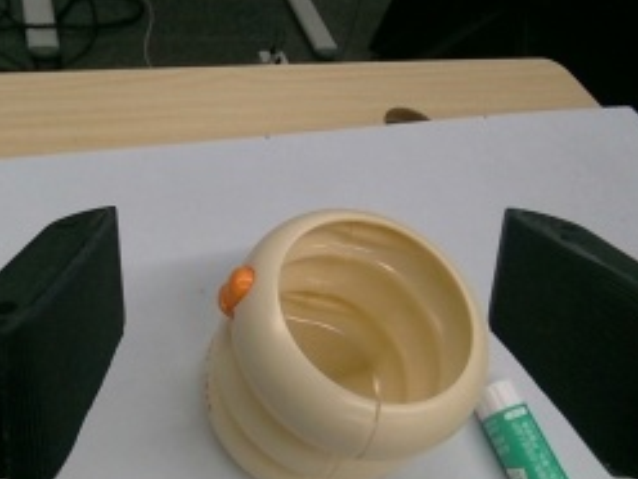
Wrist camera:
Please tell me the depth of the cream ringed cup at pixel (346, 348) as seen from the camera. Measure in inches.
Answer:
The depth is 11.3 inches.
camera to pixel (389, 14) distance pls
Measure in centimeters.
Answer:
I'd estimate 146.3 centimeters.
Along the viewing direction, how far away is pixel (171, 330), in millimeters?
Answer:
Depth: 281 millimeters.
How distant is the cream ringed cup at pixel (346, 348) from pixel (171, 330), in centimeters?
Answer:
About 9.0 centimeters apart.
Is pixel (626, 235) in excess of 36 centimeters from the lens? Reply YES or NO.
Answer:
YES
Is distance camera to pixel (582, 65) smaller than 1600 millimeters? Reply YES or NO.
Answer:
YES
